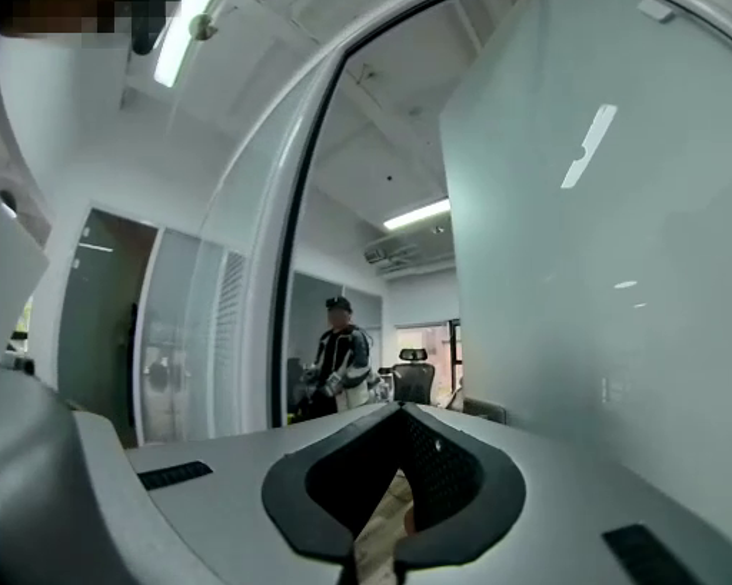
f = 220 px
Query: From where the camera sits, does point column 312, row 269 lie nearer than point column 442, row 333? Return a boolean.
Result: true
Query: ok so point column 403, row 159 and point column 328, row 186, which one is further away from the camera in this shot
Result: point column 328, row 186
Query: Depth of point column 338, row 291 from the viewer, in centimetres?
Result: about 381 cm
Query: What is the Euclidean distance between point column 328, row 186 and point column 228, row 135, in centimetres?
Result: about 160 cm
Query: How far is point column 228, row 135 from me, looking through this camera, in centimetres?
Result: about 219 cm
